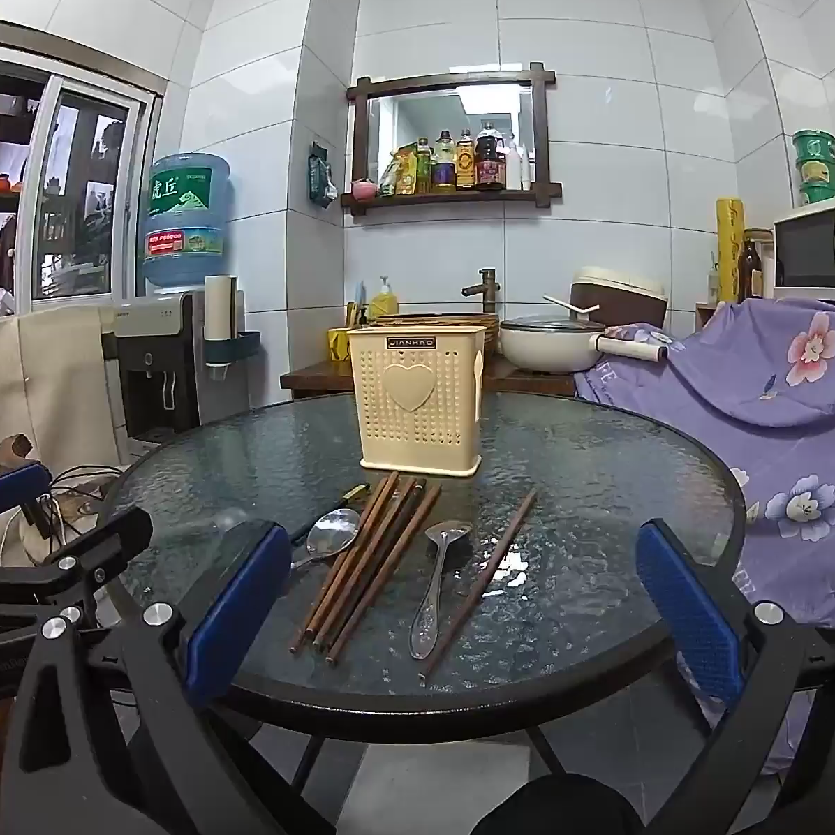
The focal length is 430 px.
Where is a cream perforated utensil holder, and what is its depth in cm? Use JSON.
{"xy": [416, 401], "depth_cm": 44.7}
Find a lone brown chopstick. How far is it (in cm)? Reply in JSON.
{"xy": [473, 599], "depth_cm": 25.8}
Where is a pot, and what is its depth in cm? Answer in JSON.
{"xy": [548, 348], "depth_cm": 101.8}
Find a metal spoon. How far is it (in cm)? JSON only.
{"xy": [436, 583], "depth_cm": 27.6}
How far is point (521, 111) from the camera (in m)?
1.292
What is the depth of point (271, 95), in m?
1.009
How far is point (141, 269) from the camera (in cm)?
104.4
